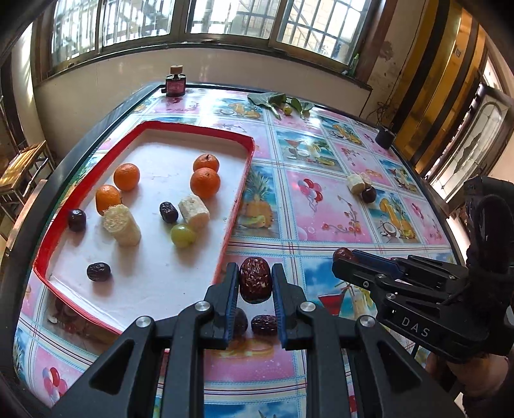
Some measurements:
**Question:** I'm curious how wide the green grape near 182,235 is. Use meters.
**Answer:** 0.022

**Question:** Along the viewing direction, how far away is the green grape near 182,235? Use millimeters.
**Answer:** 170

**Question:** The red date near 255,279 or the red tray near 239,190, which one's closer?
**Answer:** red date

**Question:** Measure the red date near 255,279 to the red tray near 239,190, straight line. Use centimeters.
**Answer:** 13.4

